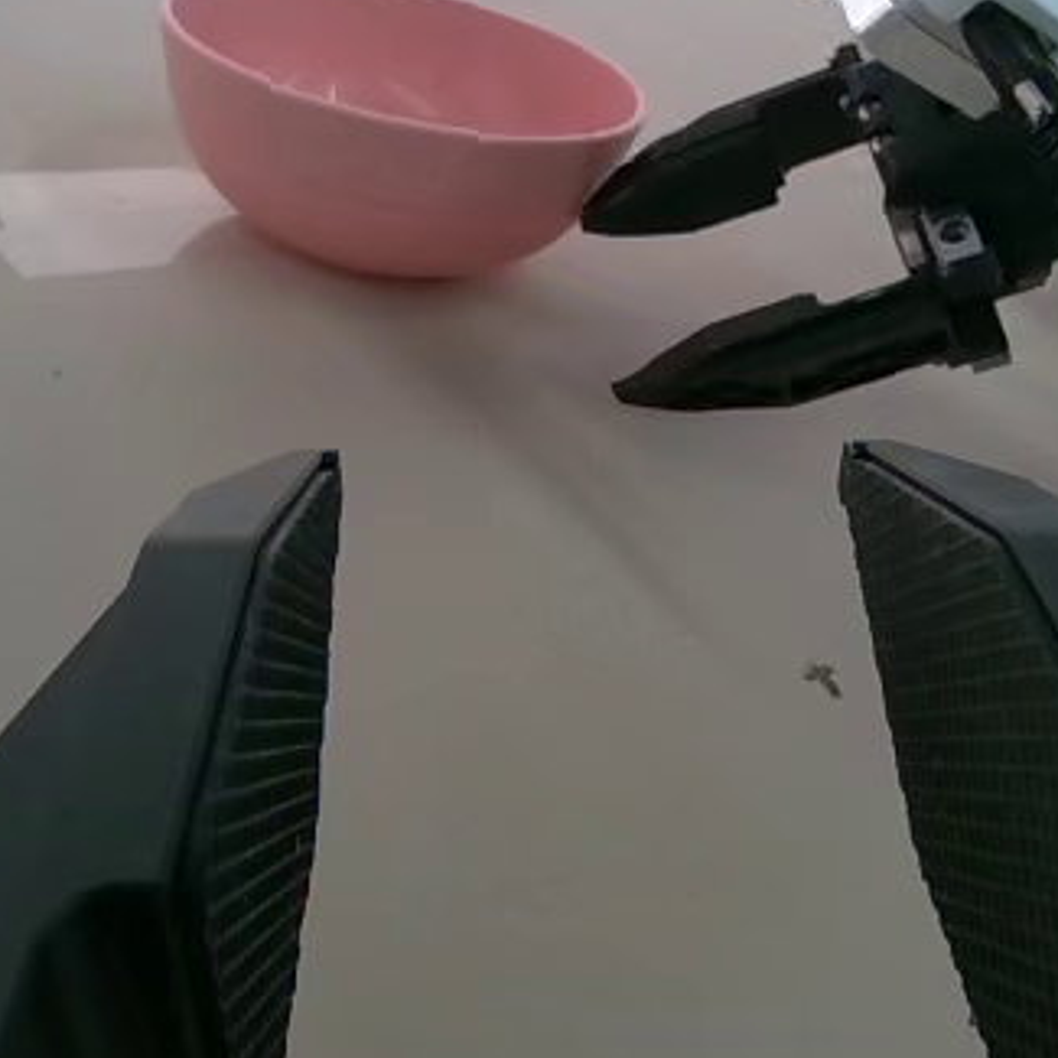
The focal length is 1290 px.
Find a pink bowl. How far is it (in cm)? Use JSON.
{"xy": [408, 135], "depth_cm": 31.2}
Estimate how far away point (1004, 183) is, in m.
0.275
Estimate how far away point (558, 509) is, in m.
0.289
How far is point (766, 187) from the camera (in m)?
0.340
